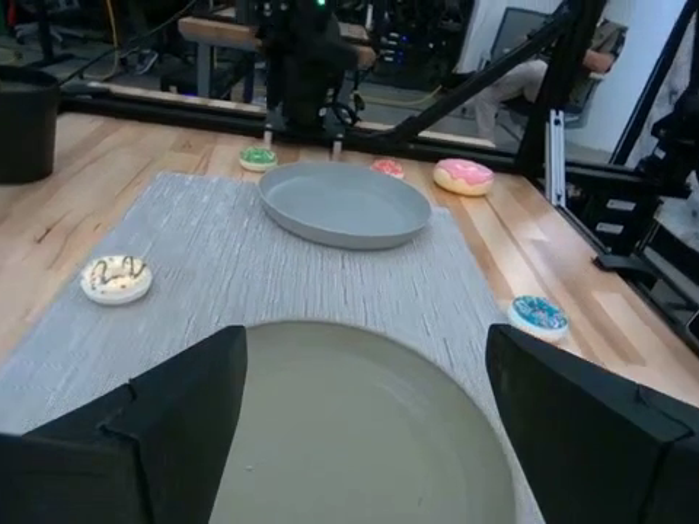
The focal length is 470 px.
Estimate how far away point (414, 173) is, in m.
0.704
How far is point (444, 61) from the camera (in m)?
3.295
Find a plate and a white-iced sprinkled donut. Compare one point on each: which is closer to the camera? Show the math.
Plate: at (345, 205), depth ~ 55.5 cm
White-iced sprinkled donut: at (115, 278), depth ~ 35.1 cm
Comparison: 35.1 < 55.5
Answer: white-iced sprinkled donut
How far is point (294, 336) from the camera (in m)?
0.324
